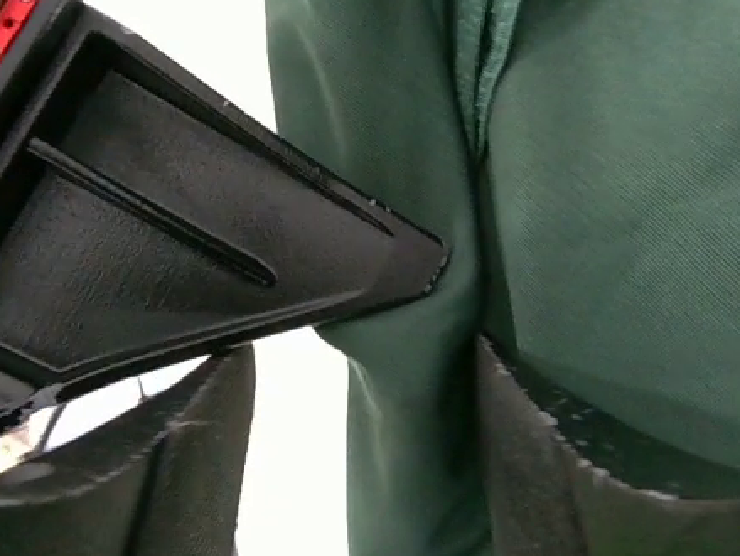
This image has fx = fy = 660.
the surface at (354, 216) distance from viewpoint (inches):
5.1
viewer distance to the surface at (211, 395) (inches):
4.4
the surface at (196, 509) z distance from camera (inches):
4.0
sensor-to-surface at (508, 139) distance (inches):
5.1
the surface at (174, 113) z distance from camera (inches):
4.7
the surface at (174, 113) to the surface at (508, 139) straight line (inches):
2.5
measured depth of the surface at (619, 282) (inches):
4.7
estimated depth of the surface at (391, 115) (inches):
5.2
